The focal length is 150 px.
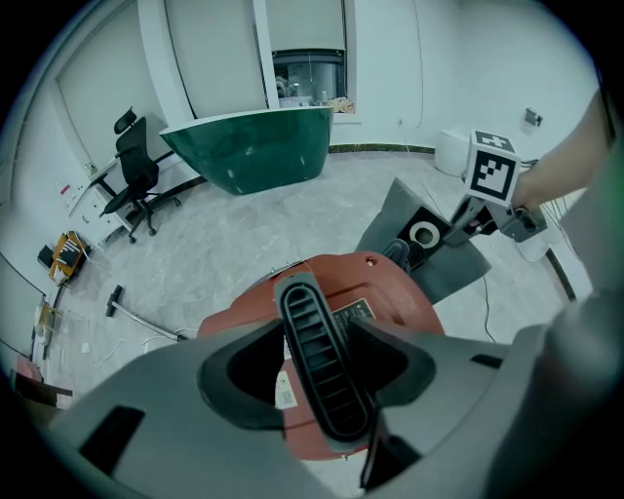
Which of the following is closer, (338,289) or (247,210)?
(338,289)

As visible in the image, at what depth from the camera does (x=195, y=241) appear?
82.1cm

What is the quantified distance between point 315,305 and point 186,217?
1.445 m

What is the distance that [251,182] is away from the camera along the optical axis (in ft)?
3.278

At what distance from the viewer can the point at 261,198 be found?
1.034 metres

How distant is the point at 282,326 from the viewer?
0.088m

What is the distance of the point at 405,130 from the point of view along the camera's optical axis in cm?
137.1

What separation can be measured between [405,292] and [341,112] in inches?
71.25

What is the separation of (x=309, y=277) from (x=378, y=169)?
1.505 m

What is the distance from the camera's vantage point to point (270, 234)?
2.637 ft

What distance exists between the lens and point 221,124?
598mm

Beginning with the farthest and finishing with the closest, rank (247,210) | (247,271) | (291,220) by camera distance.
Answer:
1. (247,210)
2. (291,220)
3. (247,271)

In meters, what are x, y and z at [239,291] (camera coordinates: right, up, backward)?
(-0.340, -0.193, -0.607)

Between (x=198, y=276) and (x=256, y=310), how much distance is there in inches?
30.21

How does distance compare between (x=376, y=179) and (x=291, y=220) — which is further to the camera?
(x=376, y=179)

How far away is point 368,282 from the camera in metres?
0.142

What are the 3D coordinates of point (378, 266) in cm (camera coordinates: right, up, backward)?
(6.8, -1.9, -15.1)

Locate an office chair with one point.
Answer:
(136, 175)
